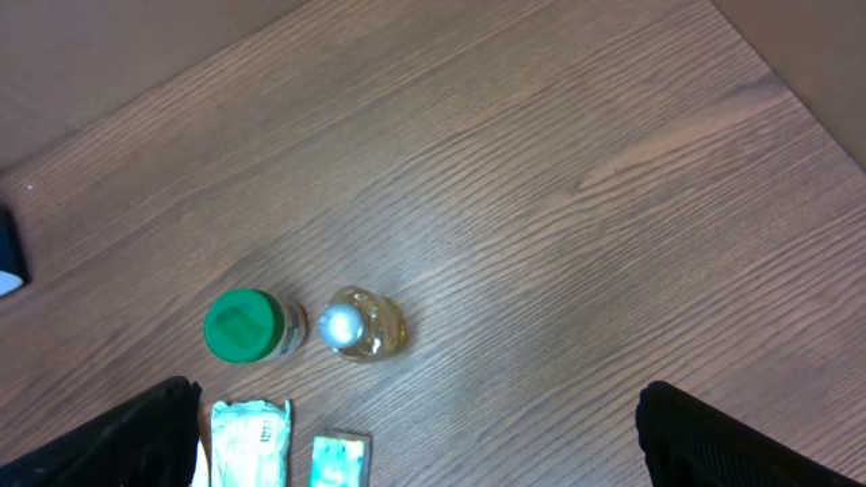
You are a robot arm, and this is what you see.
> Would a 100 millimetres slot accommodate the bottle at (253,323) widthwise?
Yes
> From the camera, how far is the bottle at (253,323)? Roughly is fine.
0.39 metres
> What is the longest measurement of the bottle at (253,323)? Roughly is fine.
0.09 metres
